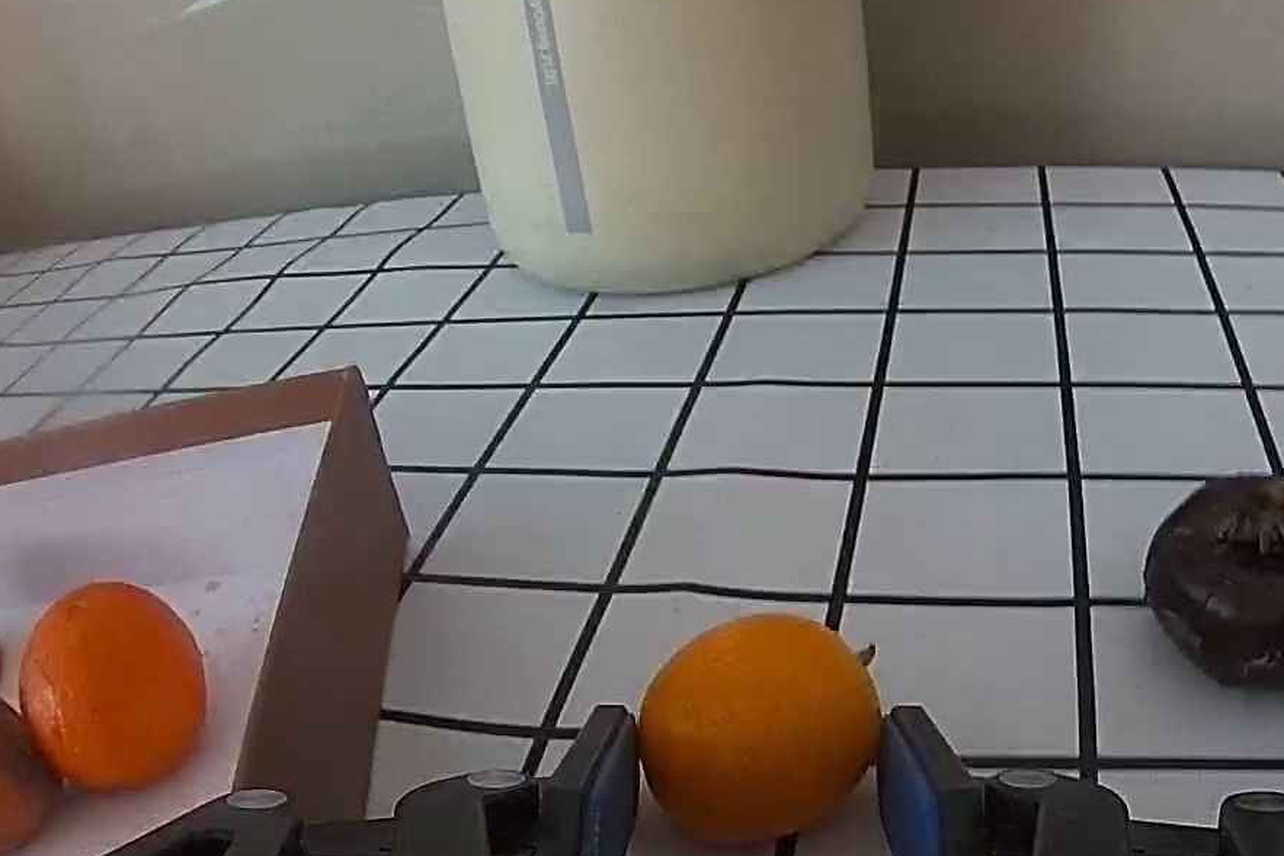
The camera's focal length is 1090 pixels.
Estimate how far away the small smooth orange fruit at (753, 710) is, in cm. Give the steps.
Real size ~ 3.2 cm
Opposite edges: (724, 623), (795, 835)
Size in pixels = sqrt((795 - 724)**2 + (835 - 623)**2) = 224 px
Distance = focal length * real size / size in pixels = 1090 * 3.2 / 224 = 15.6 cm
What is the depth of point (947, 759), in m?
0.120
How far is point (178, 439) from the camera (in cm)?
21.1
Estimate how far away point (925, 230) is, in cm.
35.1
